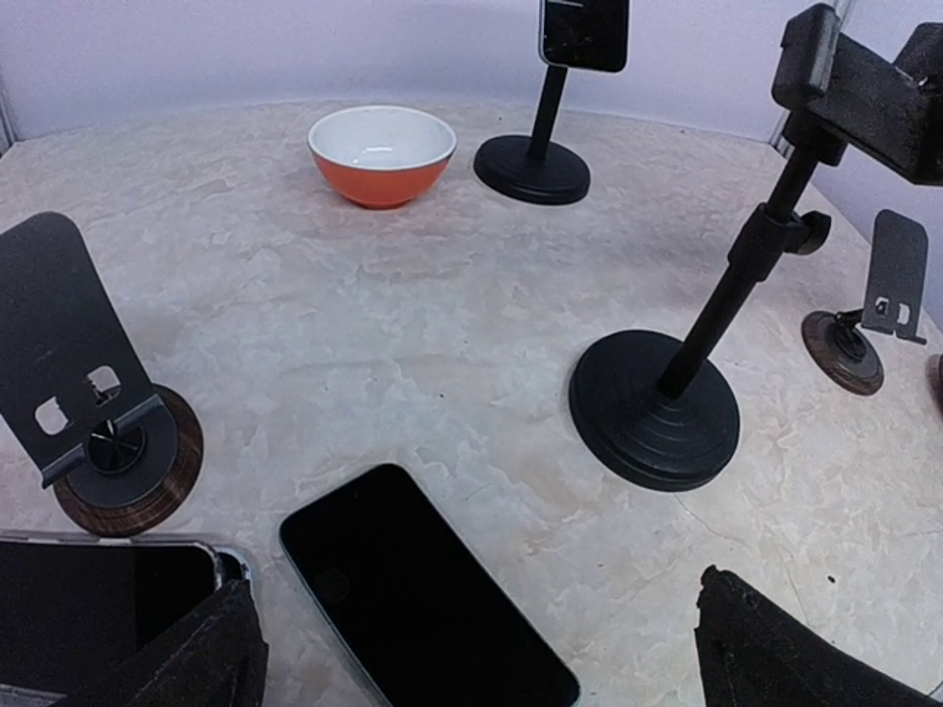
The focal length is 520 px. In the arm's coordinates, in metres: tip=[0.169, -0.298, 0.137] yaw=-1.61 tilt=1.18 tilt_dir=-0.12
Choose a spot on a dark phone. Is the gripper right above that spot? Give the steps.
Dark phone: pixel (83, 607)
Where the gripper would land: (427, 675)
Offset right in the image ≈ -0.152 m
Offset up in the image ≈ 0.004 m
Image right, in the arm's axes = (cos(yaw), sin(yaw)) = (cos(-1.61), sin(-1.61)) = (-0.039, -0.999)
Image up, in the arm's axes = (-sin(yaw), cos(yaw)) = (0.999, -0.039)
Move = offset right × image right + offset up × image up = -0.152 × (-0.039, -0.999) + 0.004 × (0.999, -0.039) = (0.010, 0.152) m
New position = tip + move = (0.169, -0.298) + (0.010, 0.152) = (0.179, -0.146) m
Distance to move = √(0.010² + 0.152²) = 0.152 m
Lined up (within 0.02 m)? 0.152 ≥ 0.02, so no
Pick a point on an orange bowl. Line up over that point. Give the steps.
Orange bowl: pixel (377, 177)
Where the gripper would land: (427, 675)
Offset right in the image ≈ -0.050 m
Offset up in the image ≈ 0.305 m
Image right, in the arm's axes = (cos(yaw), sin(yaw)) = (cos(-1.61), sin(-1.61)) = (-0.039, -0.999)
Image up, in the arm's axes = (-sin(yaw), cos(yaw)) = (0.999, -0.039)
Move = offset right × image right + offset up × image up = -0.050 × (-0.039, -0.999) + 0.305 × (0.999, -0.039) = (0.307, 0.038) m
New position = tip + move = (0.169, -0.298) + (0.307, 0.038) = (0.476, -0.260) m
Distance to move = √(0.307² + 0.038²) = 0.309 m
Lined up before the move (within 0.02 m)? 0.309 ≥ 0.02, so no
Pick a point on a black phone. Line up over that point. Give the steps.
Black phone: pixel (430, 626)
Where the gripper would land: (427, 675)
Offset right in the image ≈ 0.002 m
Offset up in the image ≈ 0.022 m
Image right, in the arm's axes = (cos(yaw), sin(yaw)) = (cos(-1.61), sin(-1.61)) = (-0.039, -0.999)
Image up, in the arm's axes = (-sin(yaw), cos(yaw)) = (0.999, -0.039)
Move = offset right × image right + offset up × image up = 0.002 × (-0.039, -0.999) + 0.022 × (0.999, -0.039) = (0.022, -0.003) m
New position = tip + move = (0.169, -0.298) + (0.022, -0.003) = (0.191, -0.301) m
Distance to move = √(0.022² + (-0.003)²) = 0.022 m
Lined up before the move (within 0.02 m)? 0.022 ≥ 0.02, so no
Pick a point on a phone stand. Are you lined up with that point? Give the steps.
Phone stand: pixel (99, 470)
Where the gripper would land: (427, 675)
Offset right in the image ≈ -0.171 m
Offset up in the image ≈ 0.075 m
Image right, in the arm's axes = (cos(yaw), sin(yaw)) = (cos(-1.61), sin(-1.61)) = (-0.039, -0.999)
Image up, in the arm's axes = (-sin(yaw), cos(yaw)) = (0.999, -0.039)
Move = offset right × image right + offset up × image up = -0.171 × (-0.039, -0.999) + 0.075 × (0.999, -0.039) = (0.082, 0.168) m
New position = tip + move = (0.169, -0.298) + (0.082, 0.168) = (0.251, -0.130) m
Distance to move = √(0.082² + 0.168²) = 0.187 m
Lined up (within 0.02 m)? 0.187 ≥ 0.02, so no
